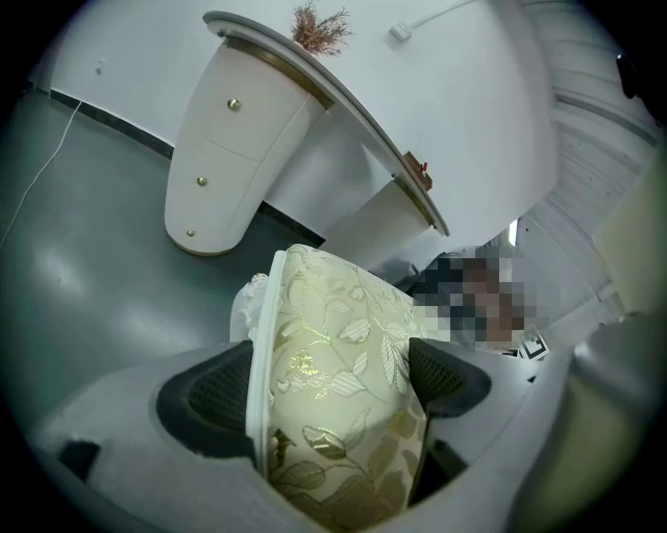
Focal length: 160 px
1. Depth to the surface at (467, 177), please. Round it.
Depth: 86 cm.
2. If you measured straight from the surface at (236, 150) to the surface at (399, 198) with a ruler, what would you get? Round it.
I'd say 58 cm.
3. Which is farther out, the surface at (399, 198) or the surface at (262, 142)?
The farther one is the surface at (399, 198).
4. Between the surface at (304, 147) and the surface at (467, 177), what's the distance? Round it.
They're about 115 cm apart.
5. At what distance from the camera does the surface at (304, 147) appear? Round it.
It's 74 cm away.
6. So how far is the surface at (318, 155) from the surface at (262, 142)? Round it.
54 cm
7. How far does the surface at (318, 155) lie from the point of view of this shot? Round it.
78 cm, roughly.
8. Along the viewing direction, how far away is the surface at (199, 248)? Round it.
About 52 cm from the camera.
